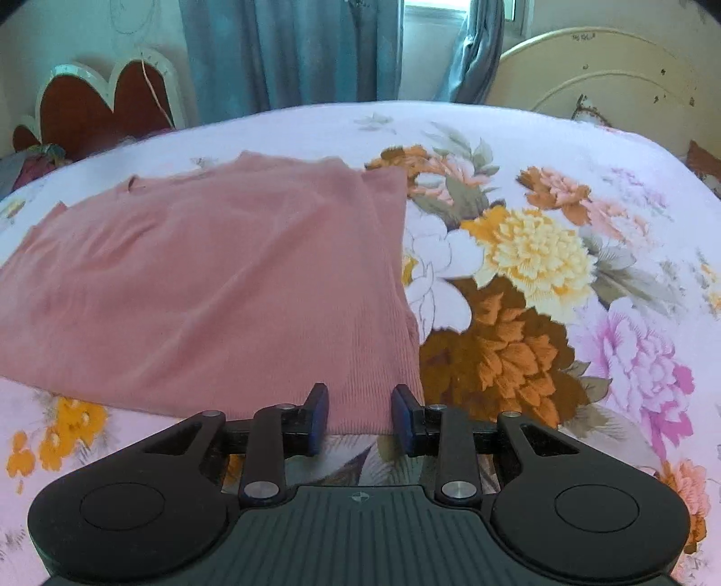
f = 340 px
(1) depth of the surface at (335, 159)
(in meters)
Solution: ~0.329 m
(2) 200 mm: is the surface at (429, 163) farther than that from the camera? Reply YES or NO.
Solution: YES
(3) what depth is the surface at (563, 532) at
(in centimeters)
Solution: ~4.0 cm
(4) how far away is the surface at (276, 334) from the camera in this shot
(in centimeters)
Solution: ~18.6 cm
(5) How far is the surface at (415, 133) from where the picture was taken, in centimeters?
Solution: ~37.2 cm
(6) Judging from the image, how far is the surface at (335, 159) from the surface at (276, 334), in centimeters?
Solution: ~22.5 cm
